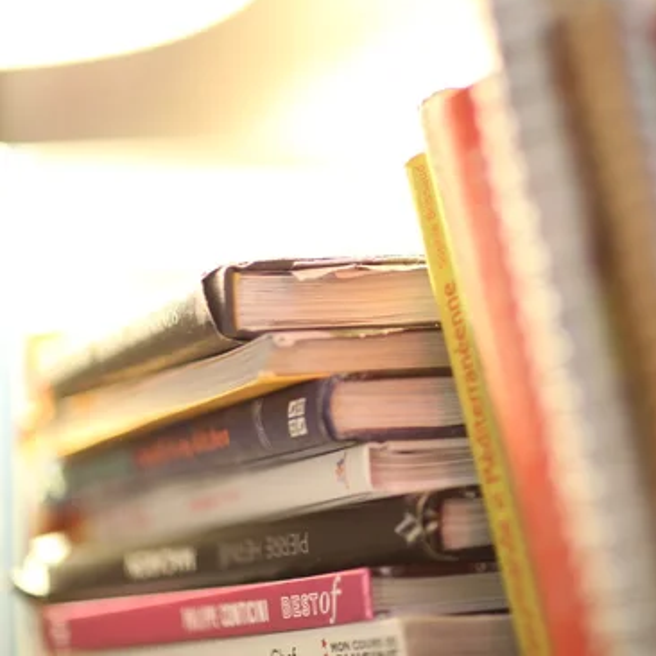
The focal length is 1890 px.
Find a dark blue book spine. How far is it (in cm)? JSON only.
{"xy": [210, 441], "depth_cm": 98.8}
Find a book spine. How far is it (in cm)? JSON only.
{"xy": [504, 348], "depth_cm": 75.0}
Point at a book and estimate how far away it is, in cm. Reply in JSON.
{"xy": [271, 606], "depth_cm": 93.6}
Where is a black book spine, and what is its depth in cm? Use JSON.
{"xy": [269, 551], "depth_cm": 96.1}
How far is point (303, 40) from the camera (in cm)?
103.4
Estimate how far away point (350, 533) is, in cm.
92.4
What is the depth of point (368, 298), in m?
0.940
